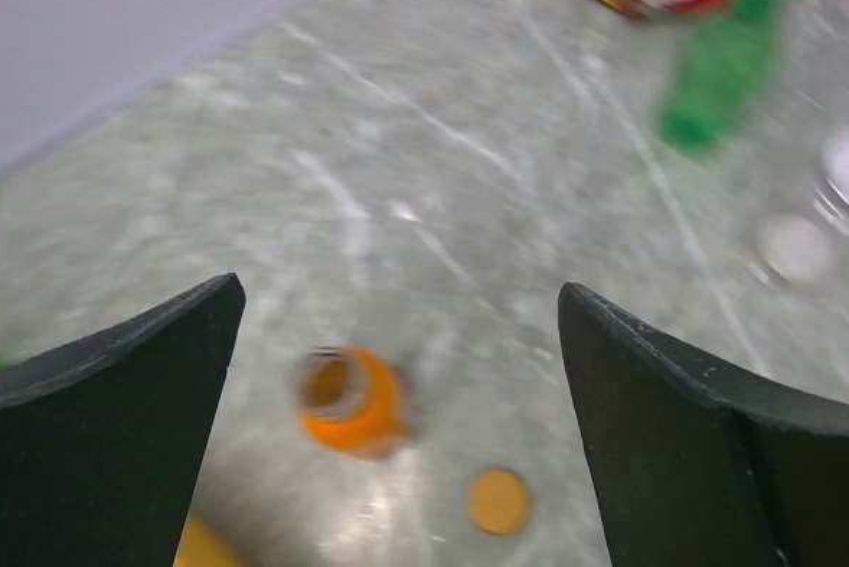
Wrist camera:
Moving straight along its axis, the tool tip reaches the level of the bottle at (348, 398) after 39 millimetres.
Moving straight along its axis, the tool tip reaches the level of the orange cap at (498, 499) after 13 millimetres.
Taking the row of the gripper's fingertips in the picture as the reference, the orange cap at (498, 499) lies below it.
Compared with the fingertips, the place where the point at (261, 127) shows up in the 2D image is higher.
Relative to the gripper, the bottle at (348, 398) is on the left.
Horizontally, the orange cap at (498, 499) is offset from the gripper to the right.
